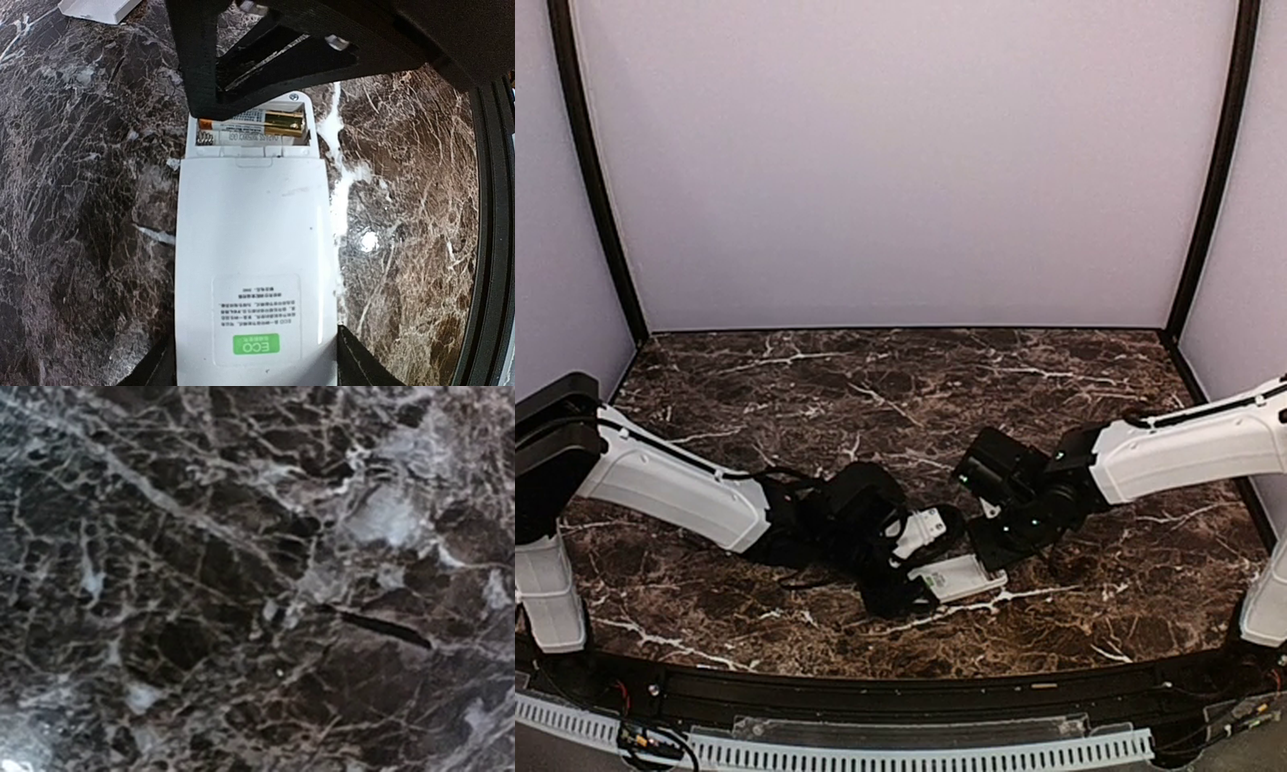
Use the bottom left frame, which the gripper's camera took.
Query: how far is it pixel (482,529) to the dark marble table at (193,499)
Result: 51 mm
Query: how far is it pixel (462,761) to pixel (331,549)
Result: 47 mm
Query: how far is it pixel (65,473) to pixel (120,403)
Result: 15 mm
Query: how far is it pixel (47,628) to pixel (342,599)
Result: 50 mm
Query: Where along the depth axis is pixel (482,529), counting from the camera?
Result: 109 mm
